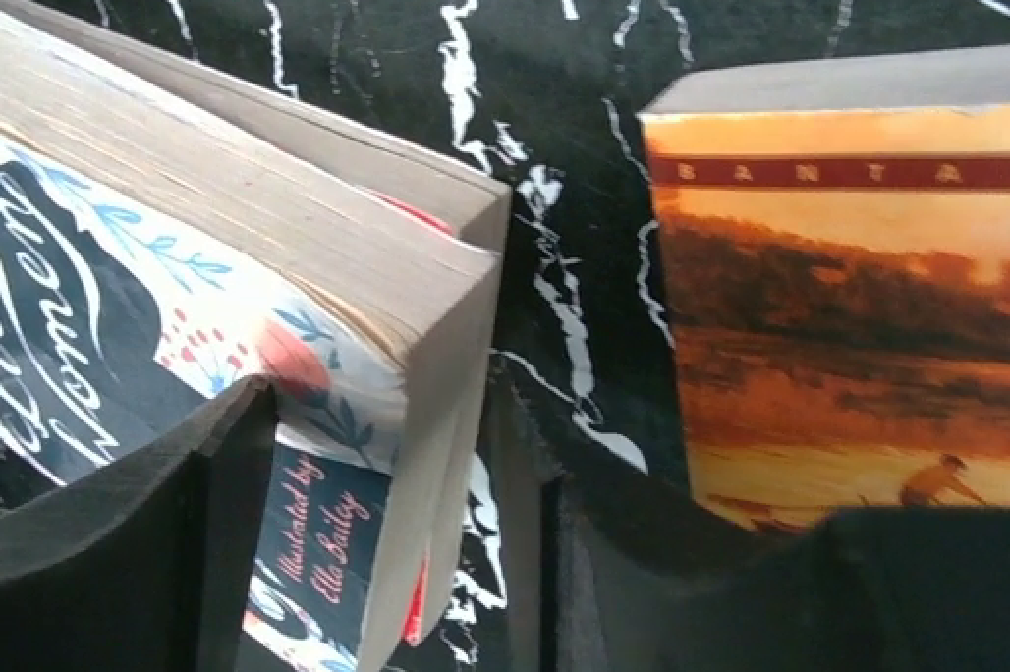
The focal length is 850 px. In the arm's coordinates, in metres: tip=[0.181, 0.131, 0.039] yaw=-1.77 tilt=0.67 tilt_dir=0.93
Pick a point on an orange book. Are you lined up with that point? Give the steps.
Orange book: at (955, 221)
Spot straight below the gripper: (377, 394)
Gap right in the image ≈ 0.073 m
Gap up in the image ≈ 0.053 m
Image right, in the arm's axes = (cos(yaw), sin(yaw)) = (cos(-1.77), sin(-1.77)) = (-0.198, -0.980)
Image up, in the arm's axes = (-sin(yaw), cos(yaw)) = (0.980, -0.198)
Move = gap right × image right + gap up × image up = 0.073 × (-0.198, -0.980) + 0.053 × (0.980, -0.198) = (0.037, -0.082) m
New position = tip + move = (0.181, 0.131) + (0.037, -0.082) = (0.218, 0.049) m
Distance to move = √(0.037² + (-0.082)²) = 0.090 m
Lined up (within 0.02 m)? 0.090 ≥ 0.02, so no
